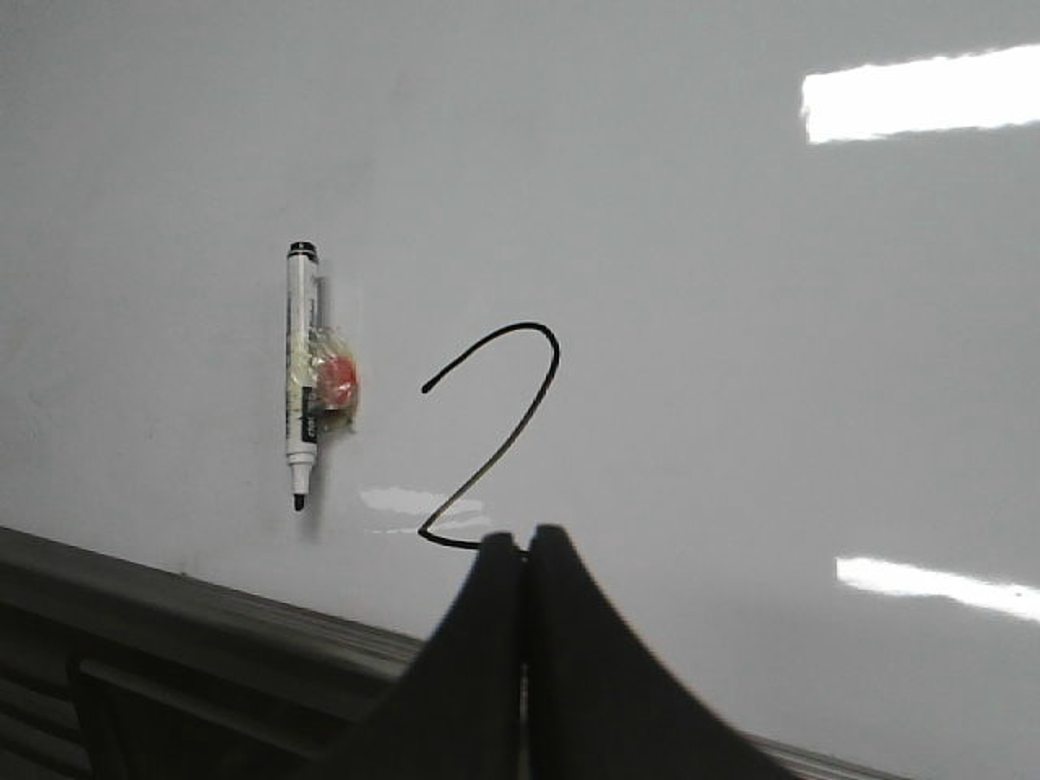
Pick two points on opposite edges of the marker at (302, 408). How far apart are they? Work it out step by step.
True size ≈ 13.6 cm
Edges: (302, 242), (302, 507)
Size in the image = 507 − 242 = 265 px
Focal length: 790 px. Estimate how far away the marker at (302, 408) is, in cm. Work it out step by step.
Distance = focal length × true size / size in the image = 790 × 13.6 / 265 = 40.5 cm
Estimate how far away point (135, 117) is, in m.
0.543
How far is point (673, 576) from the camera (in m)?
0.317
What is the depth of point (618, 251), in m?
0.362
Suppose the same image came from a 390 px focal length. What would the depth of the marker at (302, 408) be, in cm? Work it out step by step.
Distance = focal length × true size / size in the image = 390 × 13.6 / 265 = 20.0 cm
